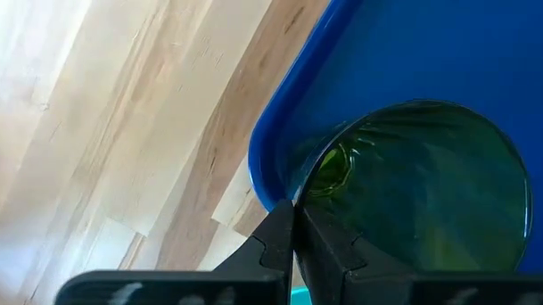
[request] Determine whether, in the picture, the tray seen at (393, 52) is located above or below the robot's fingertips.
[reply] Above.
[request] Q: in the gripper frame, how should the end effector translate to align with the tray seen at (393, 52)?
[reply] Right 9.5 cm, up 6.1 cm.
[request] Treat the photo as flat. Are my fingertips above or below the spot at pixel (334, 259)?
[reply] Above.
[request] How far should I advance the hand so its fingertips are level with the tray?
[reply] Roughly 17.1 cm.
